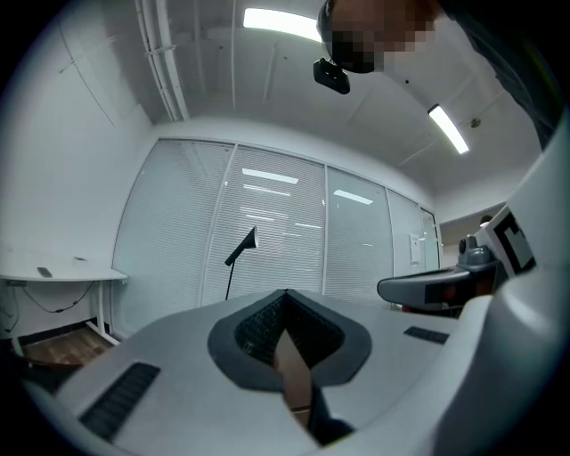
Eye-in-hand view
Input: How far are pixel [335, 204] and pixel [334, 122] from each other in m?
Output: 1.63
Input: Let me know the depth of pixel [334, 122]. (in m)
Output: 1.90
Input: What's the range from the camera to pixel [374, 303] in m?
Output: 1.28
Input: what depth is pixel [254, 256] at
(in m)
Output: 1.13
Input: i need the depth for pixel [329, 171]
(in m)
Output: 1.57
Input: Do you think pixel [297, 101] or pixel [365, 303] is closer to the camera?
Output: pixel [365, 303]
